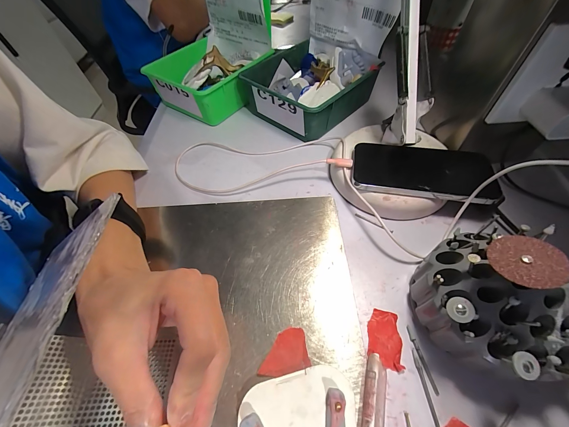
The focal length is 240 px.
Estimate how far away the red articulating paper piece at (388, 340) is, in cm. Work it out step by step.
Endpoints: (381, 310), (386, 368)
Physical size ≈ 4.9 cm
Size in the image = √((386 - 381)² + (368 - 310)²) = 58 px
Depth = focal length · physical size / size in the image = 240 · 4.9 / 58 = 20.3 cm
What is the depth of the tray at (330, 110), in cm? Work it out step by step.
Endpoints: (239, 75), (378, 75)
Physical size ≈ 22.5 cm
Size in the image = 378 - 239 = 139 px
Depth = focal length · physical size / size in the image = 240 · 22.5 / 139 = 38.8 cm
